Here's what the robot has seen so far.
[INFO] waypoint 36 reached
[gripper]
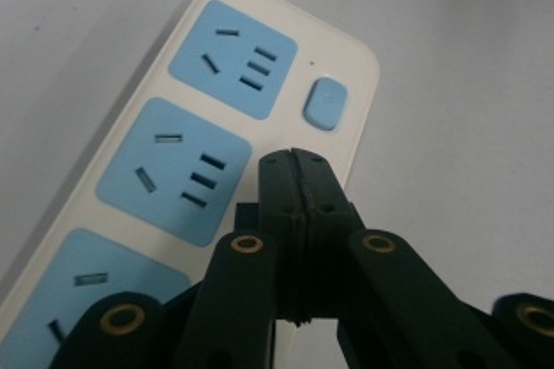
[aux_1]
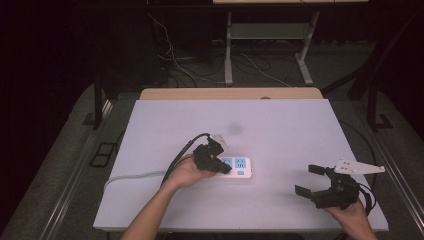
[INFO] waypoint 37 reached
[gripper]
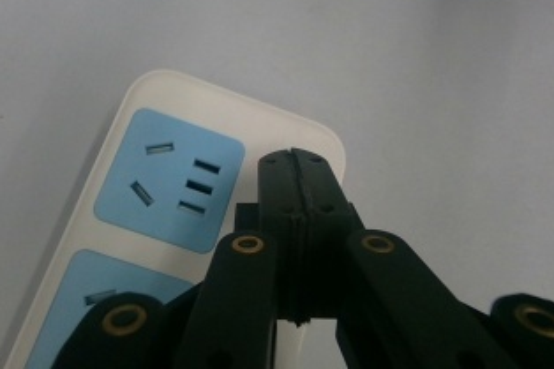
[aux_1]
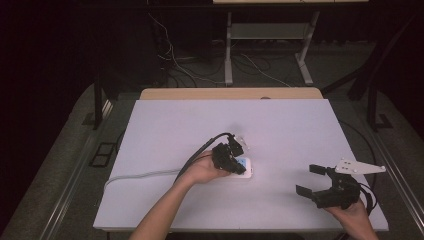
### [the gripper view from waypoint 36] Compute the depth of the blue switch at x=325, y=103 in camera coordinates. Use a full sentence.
The blue switch at x=325, y=103 is at a depth of 12.7 centimeters.

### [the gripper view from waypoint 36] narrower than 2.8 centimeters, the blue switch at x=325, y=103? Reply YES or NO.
YES

